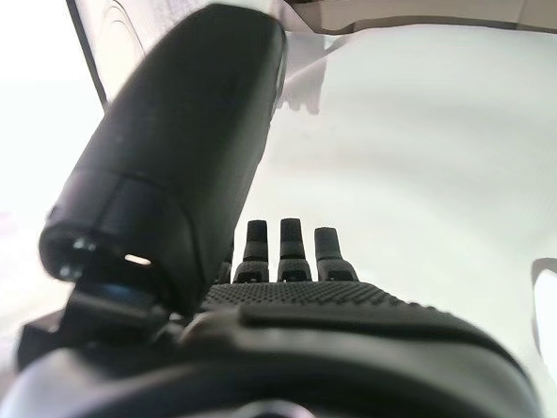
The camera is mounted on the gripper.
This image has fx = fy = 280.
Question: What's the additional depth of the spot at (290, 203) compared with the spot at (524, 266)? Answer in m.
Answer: roughly 0.169 meters

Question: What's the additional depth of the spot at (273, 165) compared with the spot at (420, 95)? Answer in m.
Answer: roughly 0.122 meters

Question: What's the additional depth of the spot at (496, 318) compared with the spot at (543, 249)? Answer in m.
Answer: roughly 0.041 meters

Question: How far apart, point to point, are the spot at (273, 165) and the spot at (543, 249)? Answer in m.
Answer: roughly 0.325 meters

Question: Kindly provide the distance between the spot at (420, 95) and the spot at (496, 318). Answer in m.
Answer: roughly 0.250 meters

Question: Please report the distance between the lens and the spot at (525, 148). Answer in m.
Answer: roughly 0.283 meters

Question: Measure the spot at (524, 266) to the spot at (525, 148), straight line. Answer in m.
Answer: roughly 0.109 meters

